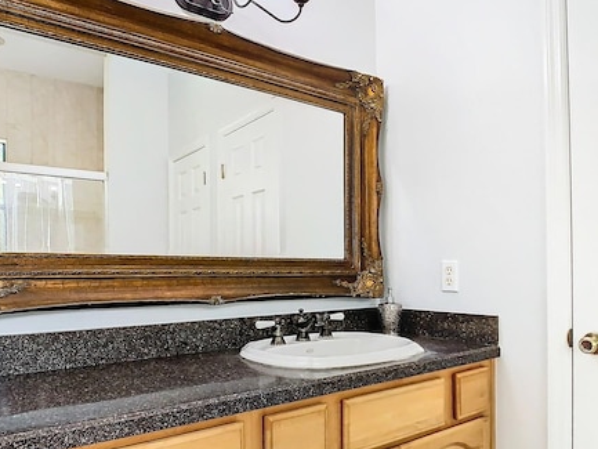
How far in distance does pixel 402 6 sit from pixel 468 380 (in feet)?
4.81

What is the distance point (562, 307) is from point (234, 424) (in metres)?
1.04

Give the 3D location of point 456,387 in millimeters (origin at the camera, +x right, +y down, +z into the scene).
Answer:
(480, 498, 1446)

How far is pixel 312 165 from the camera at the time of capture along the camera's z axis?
1.89 metres

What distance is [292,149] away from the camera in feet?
6.05

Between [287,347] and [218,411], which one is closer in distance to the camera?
[218,411]

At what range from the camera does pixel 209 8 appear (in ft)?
5.25

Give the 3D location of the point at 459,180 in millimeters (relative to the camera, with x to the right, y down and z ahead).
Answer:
(575, -155, 1761)

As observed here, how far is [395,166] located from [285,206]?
1.74ft

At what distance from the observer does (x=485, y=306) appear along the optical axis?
1644mm

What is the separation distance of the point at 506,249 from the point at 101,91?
134cm

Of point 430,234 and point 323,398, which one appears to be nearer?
point 323,398

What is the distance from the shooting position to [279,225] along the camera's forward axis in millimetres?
1761

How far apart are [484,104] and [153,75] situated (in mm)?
1090

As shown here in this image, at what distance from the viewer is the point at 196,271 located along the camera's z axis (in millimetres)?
1543

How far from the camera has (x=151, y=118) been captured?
4.93 ft

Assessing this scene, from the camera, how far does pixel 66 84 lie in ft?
4.46

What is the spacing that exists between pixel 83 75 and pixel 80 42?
3.5 inches

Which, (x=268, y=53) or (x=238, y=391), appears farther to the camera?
(x=268, y=53)

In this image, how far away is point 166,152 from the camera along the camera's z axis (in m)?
1.52

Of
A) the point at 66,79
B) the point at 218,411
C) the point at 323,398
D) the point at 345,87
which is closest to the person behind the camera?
the point at 218,411

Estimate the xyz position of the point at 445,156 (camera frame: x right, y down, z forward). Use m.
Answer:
(0.54, -0.25, 1.82)

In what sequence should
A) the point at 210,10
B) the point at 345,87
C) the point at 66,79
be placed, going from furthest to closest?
the point at 345,87 → the point at 210,10 → the point at 66,79
